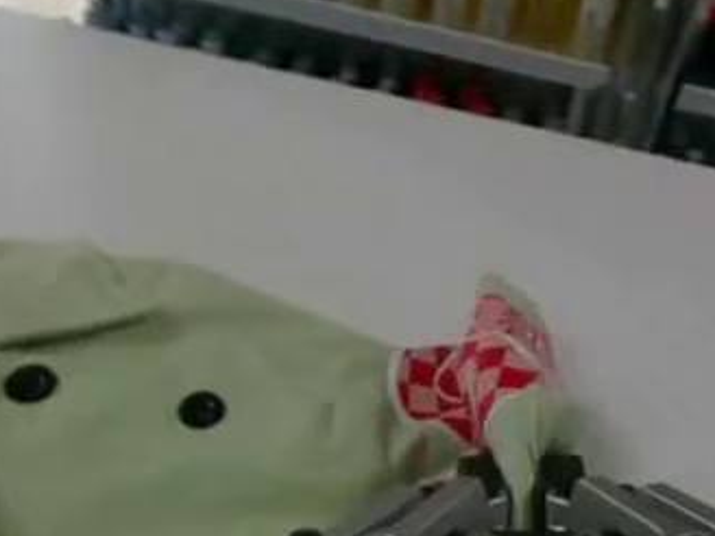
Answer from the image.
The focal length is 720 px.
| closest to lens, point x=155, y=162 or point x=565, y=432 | point x=565, y=432 |
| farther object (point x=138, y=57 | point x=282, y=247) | point x=138, y=57 |
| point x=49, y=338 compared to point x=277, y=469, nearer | point x=277, y=469 |
